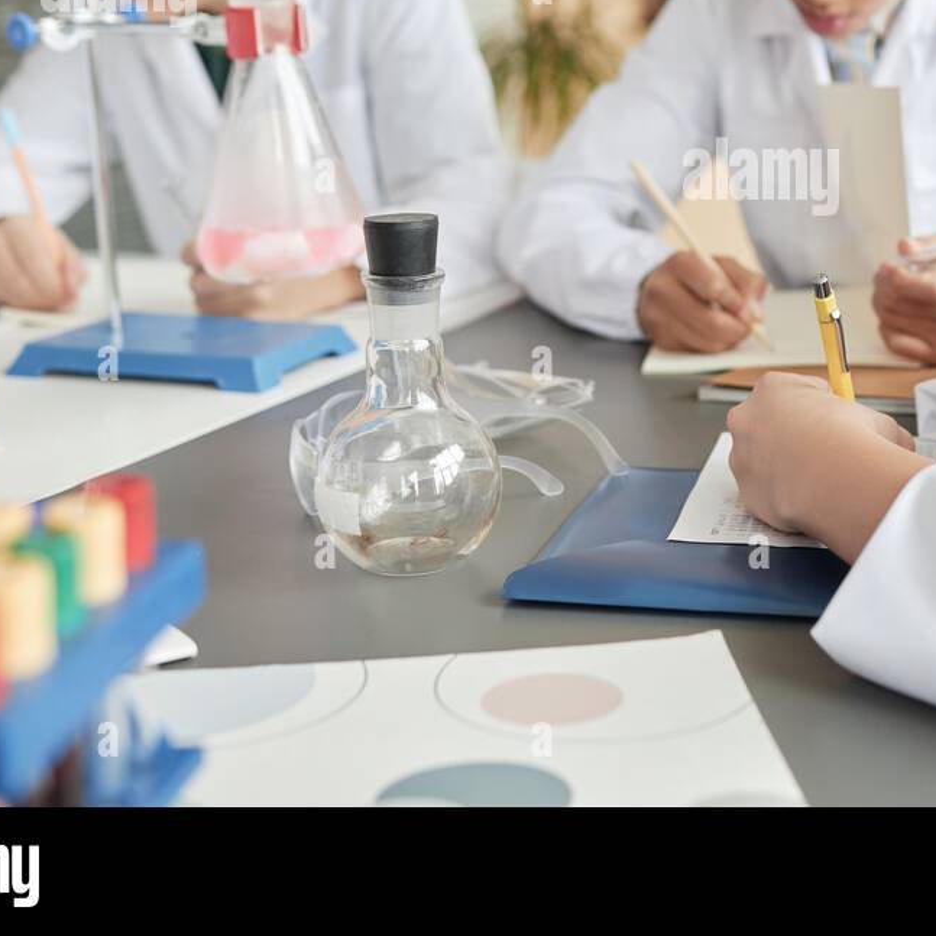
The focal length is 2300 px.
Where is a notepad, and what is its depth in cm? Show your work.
Location: (792, 339)
Endpoints: (643, 365), (875, 324)
Apparent span = √((875 - 643)² + (365 - 324)²) = 236 px
True span ≈ 16.4 cm
Depth = focal length · true span / apparent span = 2300 · 16.4 / 236 = 159.8 cm
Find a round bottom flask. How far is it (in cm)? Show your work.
Location: (405, 424)
Endpoints: (402, 217), (410, 575)
Apparent span = √((410 - 402)² + (575 - 217)²) = 358 px
True span ≈ 17.2 cm
Depth = focal length · true span / apparent span = 2300 · 17.2 / 358 = 110.5 cm
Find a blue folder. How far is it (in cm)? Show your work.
Location: (661, 566)
Endpoints: (549, 543), (838, 580)
Apparent span = √((838 - 549)² + (580 - 543)²) = 291 px
True span ≈ 13.9 cm
Depth = focal length · true span / apparent span = 2300 · 13.9 / 291 = 109.9 cm
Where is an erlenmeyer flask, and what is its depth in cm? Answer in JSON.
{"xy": [274, 158], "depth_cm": 151.0}
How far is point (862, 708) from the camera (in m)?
0.98
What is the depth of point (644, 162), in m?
2.02
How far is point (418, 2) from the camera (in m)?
2.12
